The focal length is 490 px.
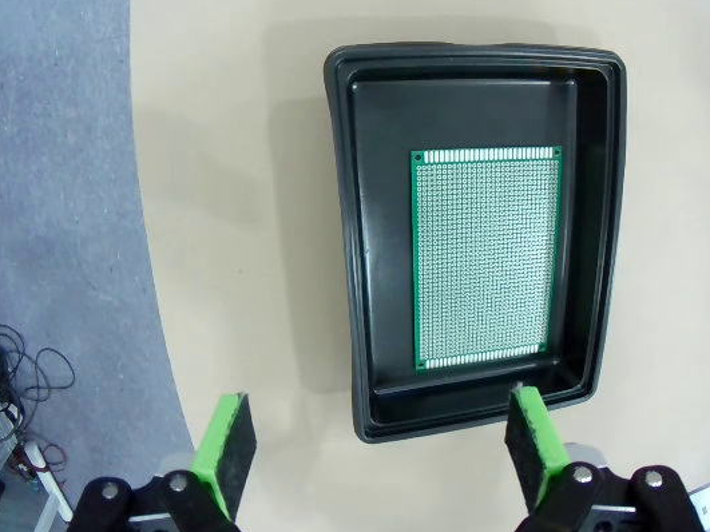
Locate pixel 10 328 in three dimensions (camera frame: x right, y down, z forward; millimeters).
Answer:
(-983, 181, 1114)

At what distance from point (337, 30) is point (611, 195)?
151mm

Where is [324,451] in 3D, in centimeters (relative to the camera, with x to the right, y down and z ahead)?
(-1.9, 11.3, 27.9)

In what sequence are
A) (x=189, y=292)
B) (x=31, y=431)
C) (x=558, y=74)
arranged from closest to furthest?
(x=558, y=74), (x=189, y=292), (x=31, y=431)

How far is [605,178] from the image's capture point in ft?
0.68

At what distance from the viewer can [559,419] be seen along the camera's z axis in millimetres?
292

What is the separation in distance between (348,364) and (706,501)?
2.285ft

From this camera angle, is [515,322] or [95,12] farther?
[95,12]

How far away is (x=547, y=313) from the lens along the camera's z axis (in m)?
0.26

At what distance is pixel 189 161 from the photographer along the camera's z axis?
8.29 inches

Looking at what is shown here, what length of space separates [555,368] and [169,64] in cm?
26.2

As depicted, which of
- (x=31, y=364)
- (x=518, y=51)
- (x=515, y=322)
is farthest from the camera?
(x=31, y=364)

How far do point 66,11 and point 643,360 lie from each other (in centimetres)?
121.5

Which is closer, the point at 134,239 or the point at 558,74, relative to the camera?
the point at 558,74

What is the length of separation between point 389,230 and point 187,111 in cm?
11.0

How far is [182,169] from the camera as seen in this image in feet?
0.69

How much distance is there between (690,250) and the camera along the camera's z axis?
0.26 meters

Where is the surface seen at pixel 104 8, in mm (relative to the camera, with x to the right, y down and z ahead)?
(-567, -567, 866)

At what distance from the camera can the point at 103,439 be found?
4.208 feet

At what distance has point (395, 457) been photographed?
0.29 m

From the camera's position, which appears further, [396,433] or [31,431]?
[31,431]

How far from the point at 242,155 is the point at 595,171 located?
0.17 metres

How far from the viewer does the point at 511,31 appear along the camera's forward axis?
7.99 inches
